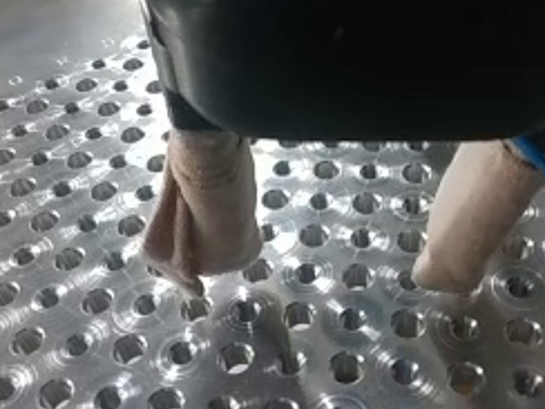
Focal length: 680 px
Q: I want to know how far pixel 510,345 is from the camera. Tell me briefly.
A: Estimated at 0.164 m.
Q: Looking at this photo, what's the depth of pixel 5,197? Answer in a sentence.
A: Pixel 5,197 sits about 0.227 m away.
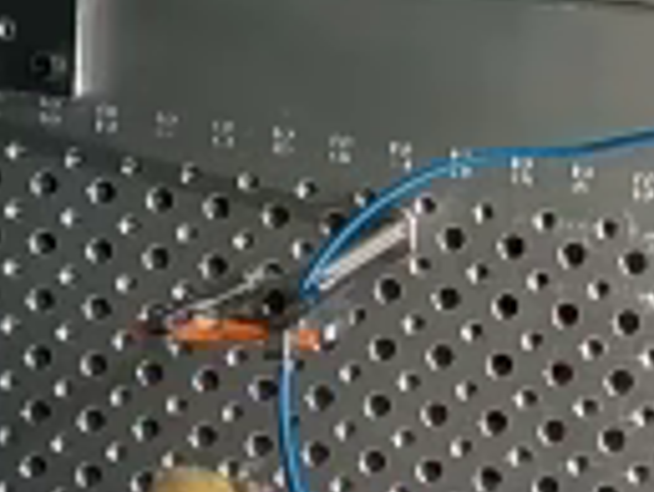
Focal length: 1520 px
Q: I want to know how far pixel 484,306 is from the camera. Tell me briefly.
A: Estimated at 0.496 m.
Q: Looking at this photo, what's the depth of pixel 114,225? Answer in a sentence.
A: Pixel 114,225 sits about 0.527 m away.
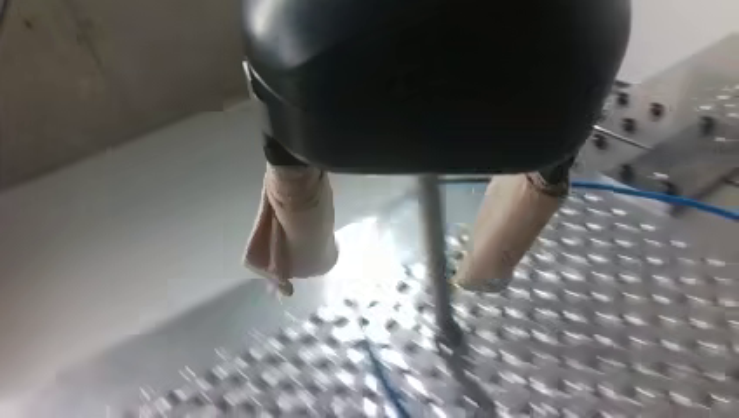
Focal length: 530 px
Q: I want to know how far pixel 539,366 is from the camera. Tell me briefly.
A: Estimated at 0.243 m.
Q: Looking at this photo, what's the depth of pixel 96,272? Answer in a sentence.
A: Pixel 96,272 sits about 0.369 m away.
